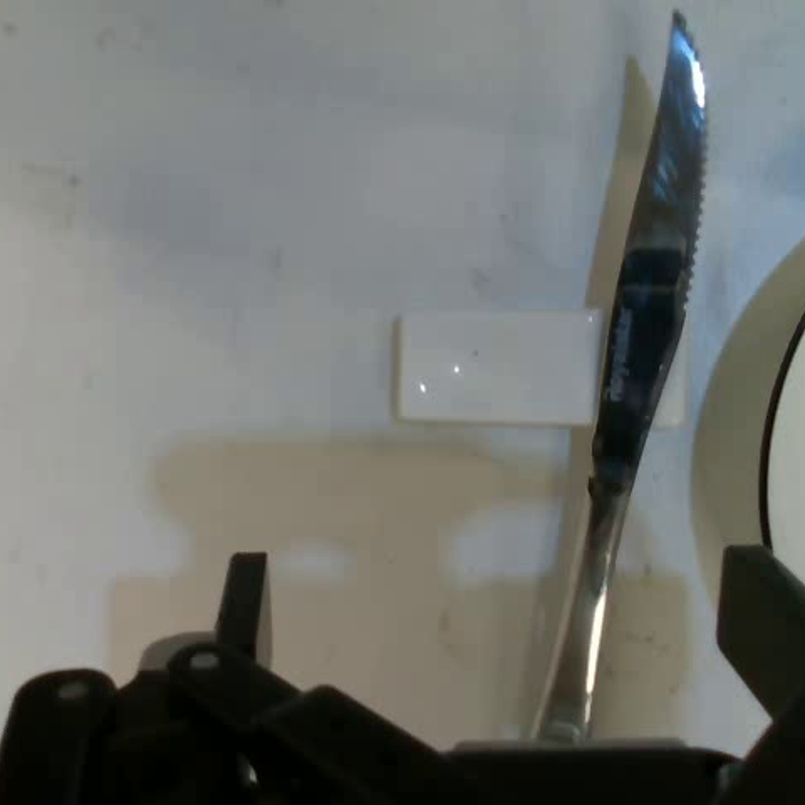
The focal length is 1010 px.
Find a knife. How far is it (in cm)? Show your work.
Pixel: (639, 368)
Endpoints: (602, 374), (664, 386)
Span in pixels = sqrt((664 - 602)**2 + (386 - 374)**2) = 63 px
True span ~ 1.6 cm
Depth = focal length * true span / span in pixels = 1010 * 1.6 / 63 = 25.7 cm
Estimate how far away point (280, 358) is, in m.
0.298
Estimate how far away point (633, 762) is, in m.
0.103
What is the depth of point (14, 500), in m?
0.317
